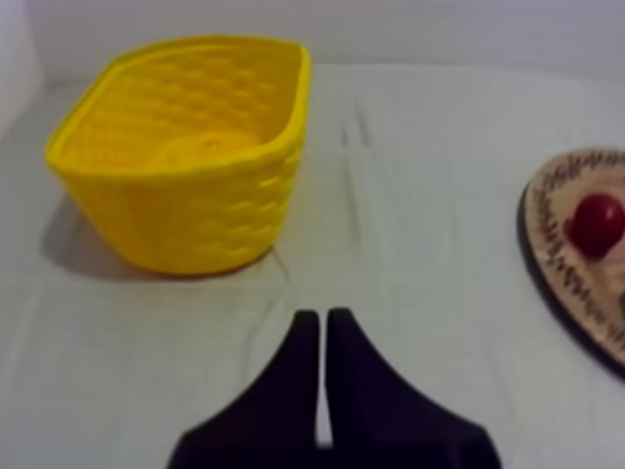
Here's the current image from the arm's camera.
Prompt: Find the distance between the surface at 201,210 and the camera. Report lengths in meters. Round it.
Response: Roughly 0.33 meters from the viewpoint.

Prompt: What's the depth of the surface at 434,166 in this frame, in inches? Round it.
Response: I'd say 20 inches.

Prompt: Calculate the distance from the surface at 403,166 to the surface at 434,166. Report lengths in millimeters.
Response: Around 34 millimeters, point to point.

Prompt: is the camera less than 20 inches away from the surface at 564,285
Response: Yes

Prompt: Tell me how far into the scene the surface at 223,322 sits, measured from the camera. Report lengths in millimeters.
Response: Its depth is about 358 millimeters.

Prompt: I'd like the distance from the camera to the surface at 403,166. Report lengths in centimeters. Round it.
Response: It's roughly 50 centimeters from the lens.

